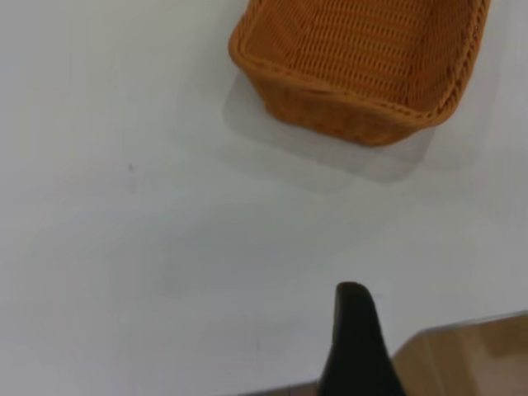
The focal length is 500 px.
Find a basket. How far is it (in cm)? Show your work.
Position in the image: (363, 108)
Endpoints: (245, 73), (471, 73)
Size in pixels = 471 − 245 = 226 px
True size ≈ 18.7 cm
Depth = focal length × true size ÷ size in pixels = 500 × 18.7 ÷ 226 = 41.4 cm
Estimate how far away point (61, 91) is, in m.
0.53
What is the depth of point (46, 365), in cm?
40.6
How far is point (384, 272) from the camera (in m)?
0.44
